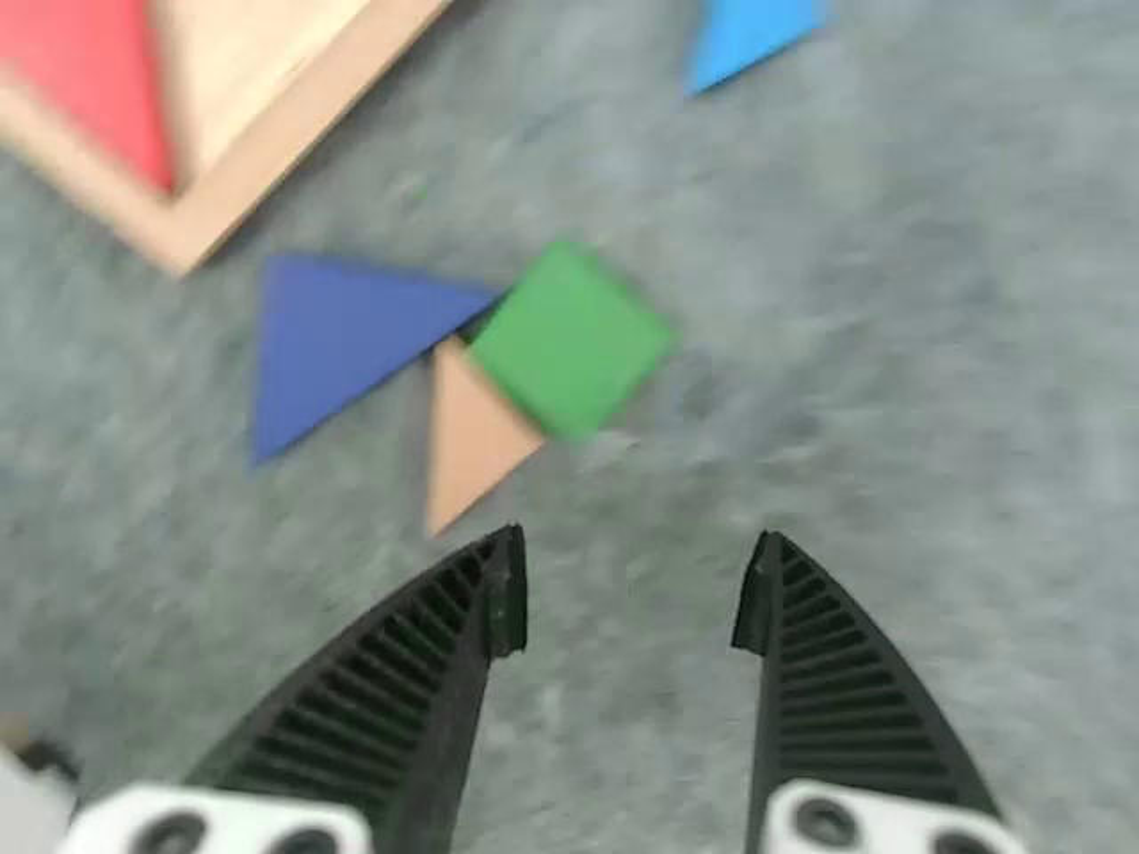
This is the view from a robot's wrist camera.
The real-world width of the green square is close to 39mm.
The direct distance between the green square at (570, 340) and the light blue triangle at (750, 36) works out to 78mm.
